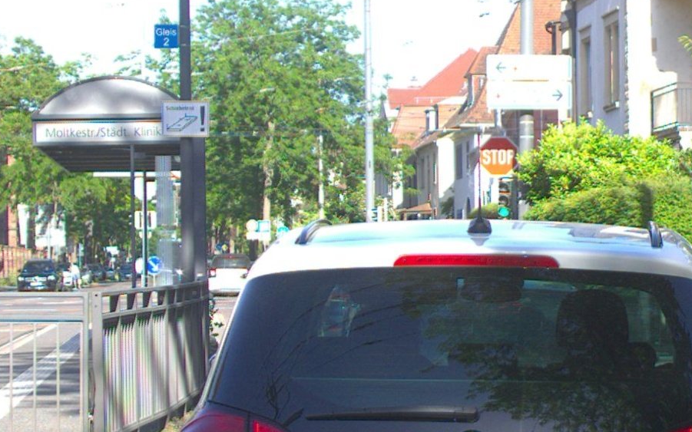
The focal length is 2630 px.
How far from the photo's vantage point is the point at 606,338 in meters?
6.90

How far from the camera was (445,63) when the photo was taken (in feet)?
184

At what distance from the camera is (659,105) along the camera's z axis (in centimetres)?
6383

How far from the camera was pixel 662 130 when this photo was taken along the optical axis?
63.7 meters

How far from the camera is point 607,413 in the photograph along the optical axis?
6863 mm

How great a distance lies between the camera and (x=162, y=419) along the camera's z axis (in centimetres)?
1643

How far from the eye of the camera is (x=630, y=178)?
154 ft
